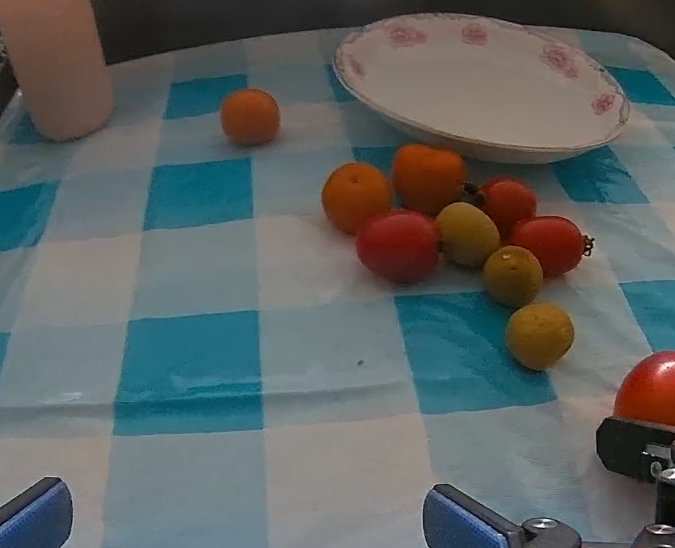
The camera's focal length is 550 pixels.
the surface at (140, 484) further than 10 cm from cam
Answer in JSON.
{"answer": true}
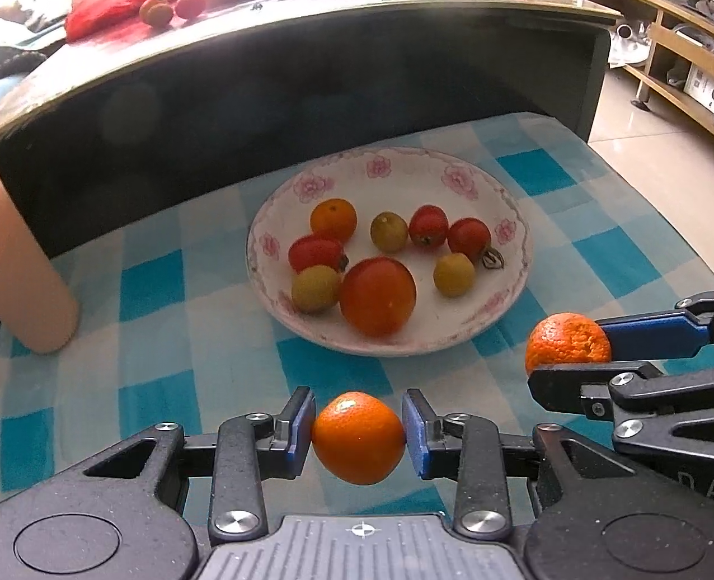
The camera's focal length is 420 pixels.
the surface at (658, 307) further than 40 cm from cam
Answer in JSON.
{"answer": false}
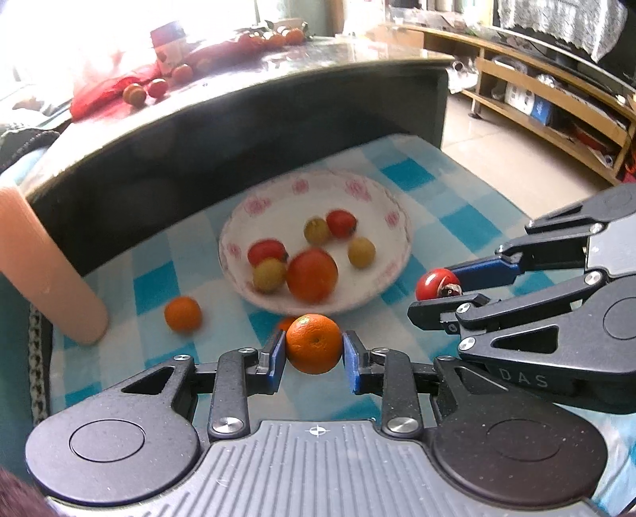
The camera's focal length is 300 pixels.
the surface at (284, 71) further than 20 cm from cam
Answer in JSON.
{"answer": true}
